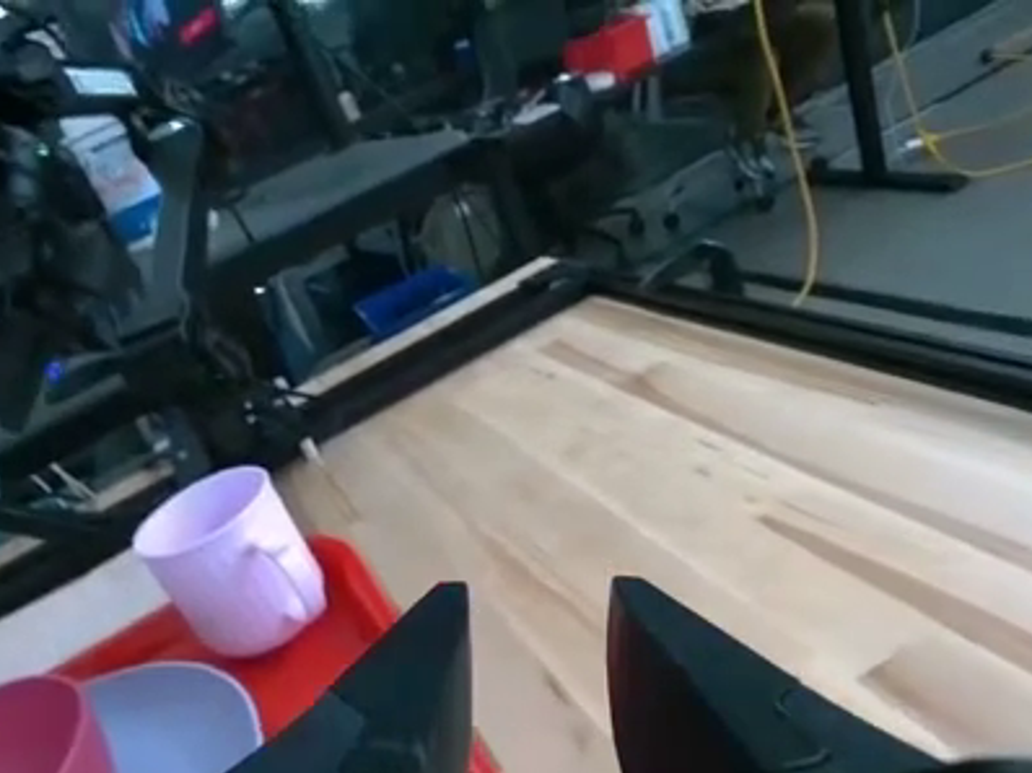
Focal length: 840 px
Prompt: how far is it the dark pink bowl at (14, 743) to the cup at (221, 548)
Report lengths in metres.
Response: Roughly 0.136 m.

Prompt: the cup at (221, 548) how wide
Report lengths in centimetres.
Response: Roughly 7.9 cm.

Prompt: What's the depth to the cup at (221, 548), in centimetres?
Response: Roughly 45.5 cm.

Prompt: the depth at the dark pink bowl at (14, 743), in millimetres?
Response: Roughly 407 mm.

